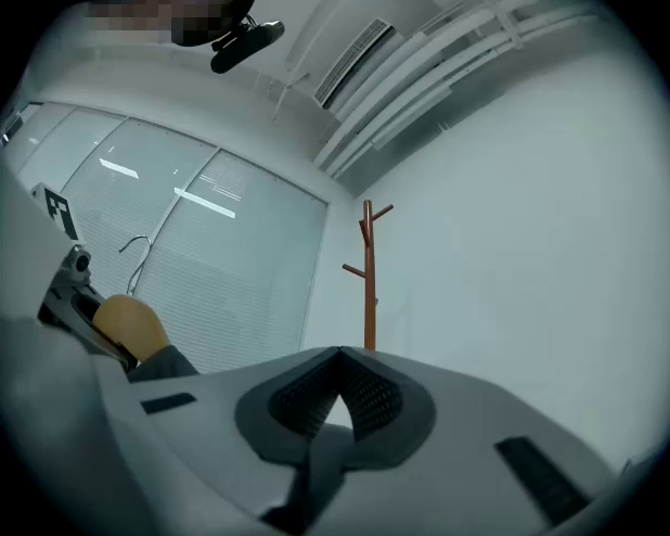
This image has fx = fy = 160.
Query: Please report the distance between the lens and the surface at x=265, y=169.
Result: Roughly 39.1 inches.
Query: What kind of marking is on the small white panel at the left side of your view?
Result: It has a black-and-white square marker pattern printed on it.
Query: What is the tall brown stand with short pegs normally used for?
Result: It is normally used for hanging up coats, hats or bags.
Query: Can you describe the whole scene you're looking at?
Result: I'm looking upward through a wide-angle lens in an indoor room with pale walls, and a grey gripper fills the bottom of the view. A brown coat stand with short pegs rises in front of the corner, with large glass panels to the left and pipes and a vent near the ceiling. On the left there is also a metal hook and a rounded tan object, and part of a dark object shows at the top.
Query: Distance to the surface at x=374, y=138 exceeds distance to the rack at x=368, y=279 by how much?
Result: 22.3 inches, approximately.
